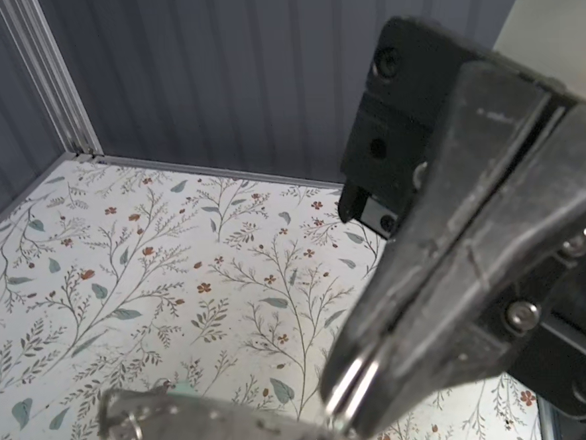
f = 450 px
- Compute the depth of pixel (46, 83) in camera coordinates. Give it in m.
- about 0.780 meters
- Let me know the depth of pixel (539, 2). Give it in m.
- about 0.116 meters
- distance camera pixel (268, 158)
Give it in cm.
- about 77.1 centimeters
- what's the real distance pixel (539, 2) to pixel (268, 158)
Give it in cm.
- about 66.4 centimeters
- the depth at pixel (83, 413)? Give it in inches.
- about 17.5 inches
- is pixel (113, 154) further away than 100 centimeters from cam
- no
